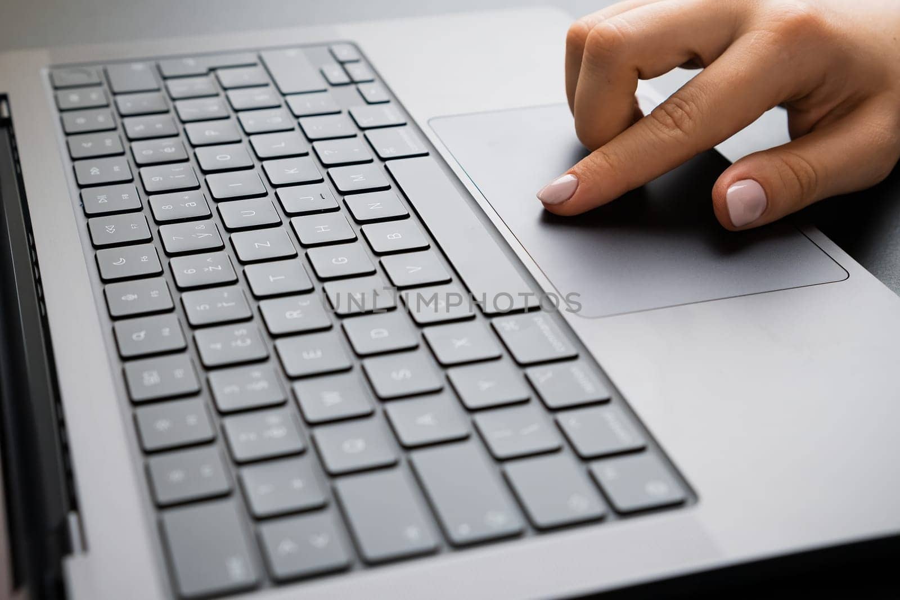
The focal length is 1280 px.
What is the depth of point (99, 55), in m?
0.469
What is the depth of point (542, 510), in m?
0.298
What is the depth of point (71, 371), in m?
0.324
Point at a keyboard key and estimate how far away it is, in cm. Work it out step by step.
Pixel: (455, 246)
Endpoints: (403, 159), (518, 308)
Apparent size = √((518 - 403)² + (308 - 159)²) = 188 px
True size ≈ 5.6 cm
Depth = focal length · true size / apparent size = 1280 · 5.6 / 188 = 38.1 cm
